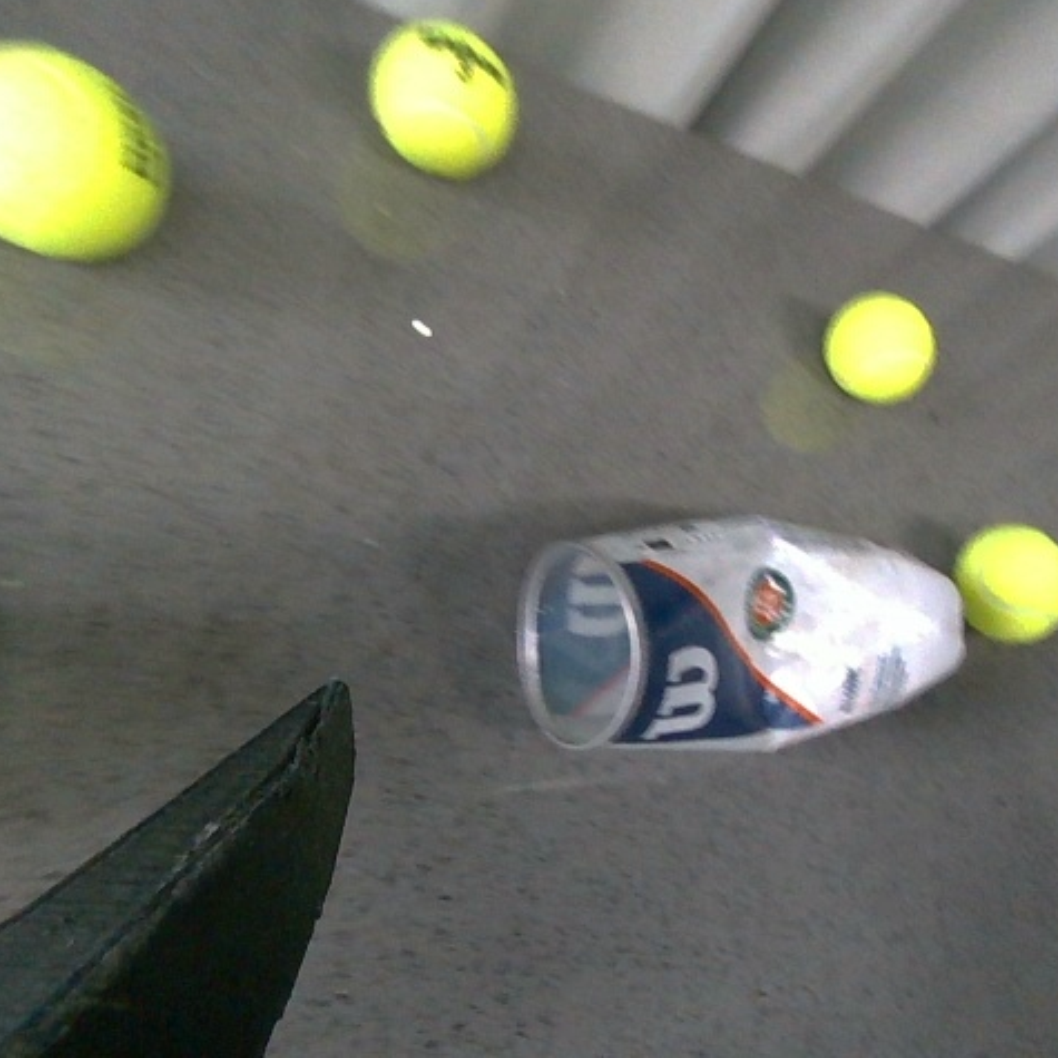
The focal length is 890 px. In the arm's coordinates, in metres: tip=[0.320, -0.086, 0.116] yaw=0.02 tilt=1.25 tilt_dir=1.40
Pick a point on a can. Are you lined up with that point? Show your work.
Can: pixel (745, 633)
Going straight down, the gripper lands at: (249, 1027)
Offset right in the picture ≈ 0.135 m
Offset up in the picture ≈ 0.139 m
Picture right, in the arm's axes = (cos(yaw), sin(yaw)) = (cos(0.02), sin(0.02)) = (1.000, 0.020)
Picture up, in the arm's axes = (-sin(yaw), cos(yaw)) = (-0.020, 1.000)
Move = offset right · picture right + offset up · picture up = 0.135 · (1.000, 0.020) + 0.139 · (-0.020, 1.000) = (0.132, 0.142) m
New position = tip + move = (0.320, -0.086) + (0.132, 0.142) = (0.452, 0.056) m
Length of the move = √(0.132² + 0.142²) = 0.194 m
Lined up (within 0.02 m)? 0.194 ≥ 0.02, so no
